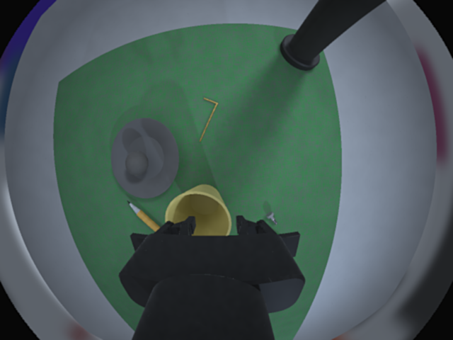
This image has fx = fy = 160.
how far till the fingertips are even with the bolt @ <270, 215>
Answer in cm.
Around 11.3 centimetres.
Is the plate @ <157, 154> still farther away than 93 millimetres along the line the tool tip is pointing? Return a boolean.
True
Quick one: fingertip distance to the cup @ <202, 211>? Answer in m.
Around 0.132 metres.
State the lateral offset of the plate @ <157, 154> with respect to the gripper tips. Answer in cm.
11.1 centimetres to the left.
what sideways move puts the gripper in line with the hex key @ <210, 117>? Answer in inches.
0.6 inches to the left.
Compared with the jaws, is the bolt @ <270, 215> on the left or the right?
Right.
